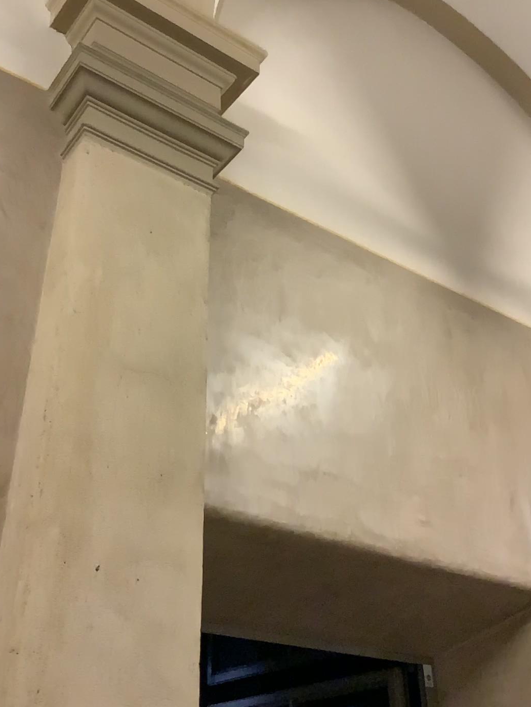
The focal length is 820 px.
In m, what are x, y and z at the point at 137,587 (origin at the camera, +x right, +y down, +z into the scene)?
(-0.34, 0.62, 2.23)

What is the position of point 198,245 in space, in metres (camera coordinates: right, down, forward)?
(-0.24, -0.39, 2.97)

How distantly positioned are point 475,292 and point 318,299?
1.21 m

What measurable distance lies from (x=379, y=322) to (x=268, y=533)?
1.27 m

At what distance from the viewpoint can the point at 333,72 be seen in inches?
177

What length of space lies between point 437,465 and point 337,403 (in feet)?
1.87

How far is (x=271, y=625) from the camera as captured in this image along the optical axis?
11.0ft

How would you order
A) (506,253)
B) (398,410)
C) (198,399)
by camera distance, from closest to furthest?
1. (198,399)
2. (398,410)
3. (506,253)

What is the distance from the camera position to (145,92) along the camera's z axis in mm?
3009

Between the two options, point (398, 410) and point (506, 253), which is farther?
point (506, 253)

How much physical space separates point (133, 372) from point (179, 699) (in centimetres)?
92

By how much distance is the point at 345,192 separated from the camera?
403 centimetres

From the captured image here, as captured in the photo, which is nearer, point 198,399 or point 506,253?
point 198,399

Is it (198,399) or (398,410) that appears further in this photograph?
(398,410)

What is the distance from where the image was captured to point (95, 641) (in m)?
2.09

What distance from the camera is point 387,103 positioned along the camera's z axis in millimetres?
4725

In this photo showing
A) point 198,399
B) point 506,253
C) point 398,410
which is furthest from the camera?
point 506,253

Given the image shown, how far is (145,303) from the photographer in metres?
2.67

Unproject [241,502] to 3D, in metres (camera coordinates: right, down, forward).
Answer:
(-0.08, 0.50, 2.81)

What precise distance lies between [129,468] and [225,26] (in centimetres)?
269

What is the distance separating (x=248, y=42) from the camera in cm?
386

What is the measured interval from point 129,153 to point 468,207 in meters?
2.49

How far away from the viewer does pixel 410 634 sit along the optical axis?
3669mm
